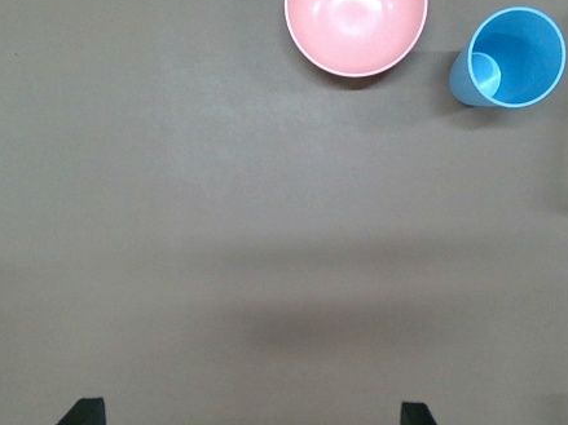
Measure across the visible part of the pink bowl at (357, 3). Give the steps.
Actual size ≈ 13.6 cm
Edge pixels: (285, 3), (427, 3)
Size in pixels = 427 − 285 = 142 px
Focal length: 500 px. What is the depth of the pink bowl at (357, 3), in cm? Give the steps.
Distance from the camera = focal length × actual size / size in pixels = 500 × 13.6 / 142 = 47.9 cm
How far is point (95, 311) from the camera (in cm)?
57.3
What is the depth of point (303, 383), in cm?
57.8
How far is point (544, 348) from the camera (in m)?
0.57
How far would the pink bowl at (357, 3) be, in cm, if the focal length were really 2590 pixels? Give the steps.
Distance from the camera = focal length × actual size / size in pixels = 2590 × 13.6 / 142 = 248.1 cm
